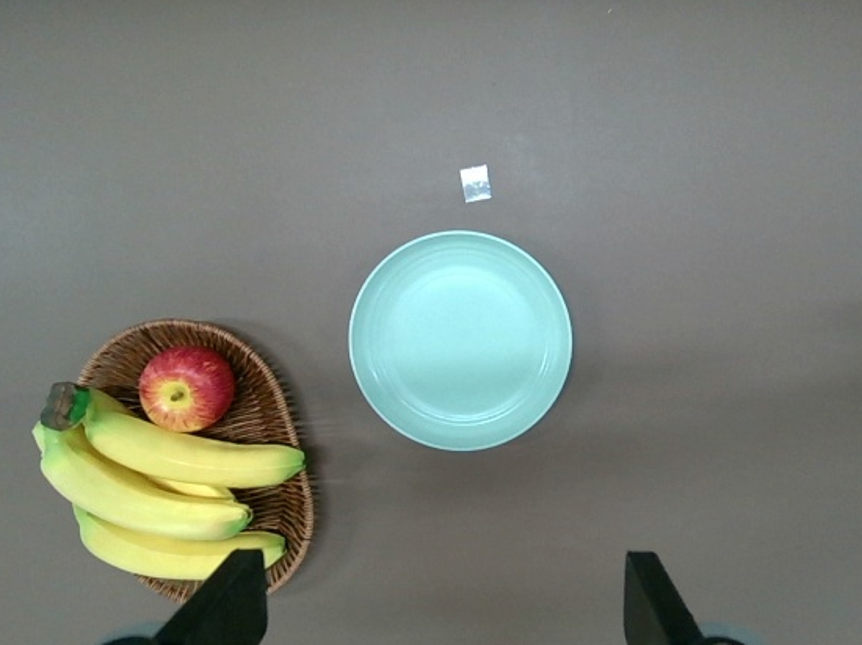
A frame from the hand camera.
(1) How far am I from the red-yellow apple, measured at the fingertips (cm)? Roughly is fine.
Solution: 42 cm.
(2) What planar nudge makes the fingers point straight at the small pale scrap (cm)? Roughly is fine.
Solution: Right: 0 cm; up: 16 cm.
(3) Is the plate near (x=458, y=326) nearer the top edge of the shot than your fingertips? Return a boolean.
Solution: True.
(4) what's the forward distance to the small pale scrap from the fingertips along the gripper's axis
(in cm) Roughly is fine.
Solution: 39 cm.
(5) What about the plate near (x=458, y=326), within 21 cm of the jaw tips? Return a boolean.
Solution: False
